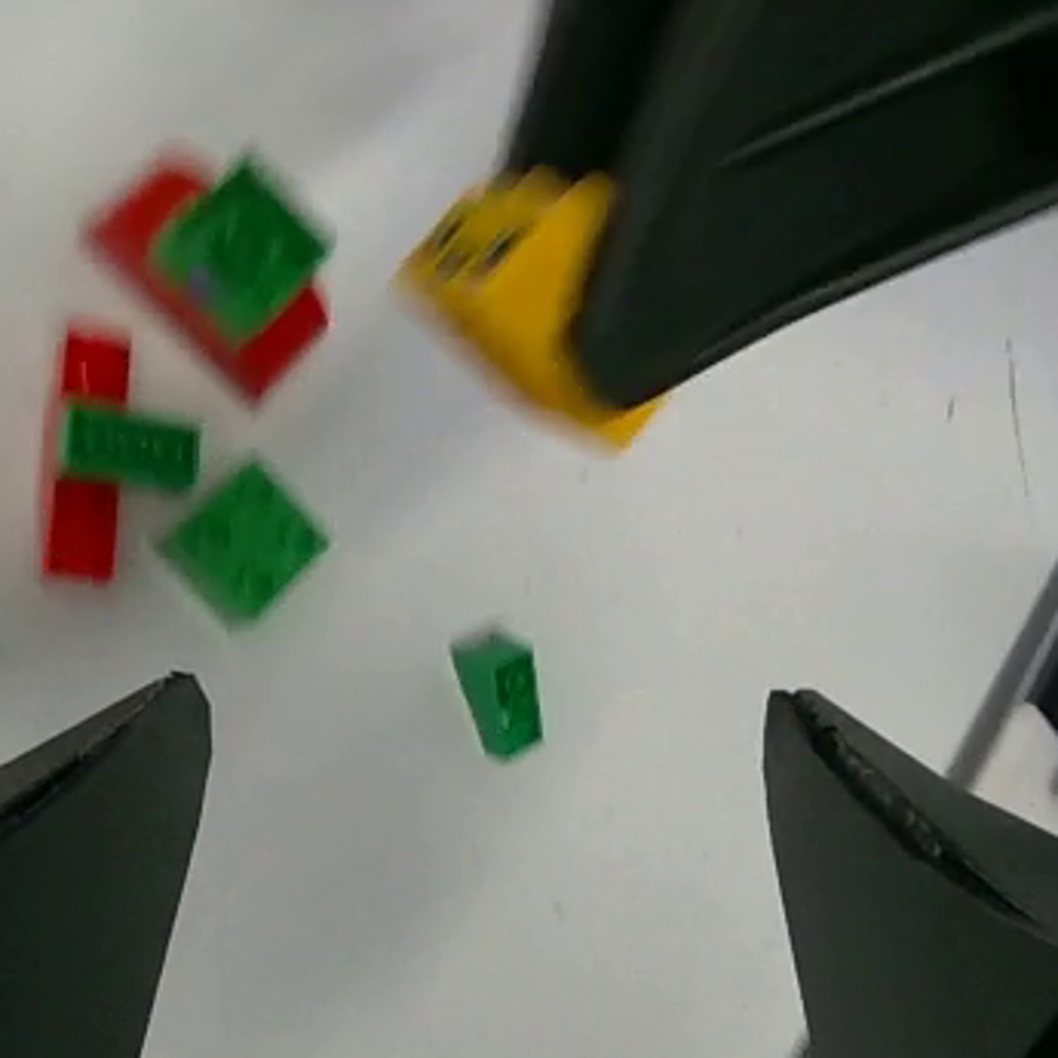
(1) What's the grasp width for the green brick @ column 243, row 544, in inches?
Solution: 1.4 inches.
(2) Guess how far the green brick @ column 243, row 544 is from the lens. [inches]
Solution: 12.7 inches.
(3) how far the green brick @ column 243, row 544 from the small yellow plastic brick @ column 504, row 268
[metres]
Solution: 0.177 metres.
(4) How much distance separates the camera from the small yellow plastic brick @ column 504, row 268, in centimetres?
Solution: 16.4 centimetres.
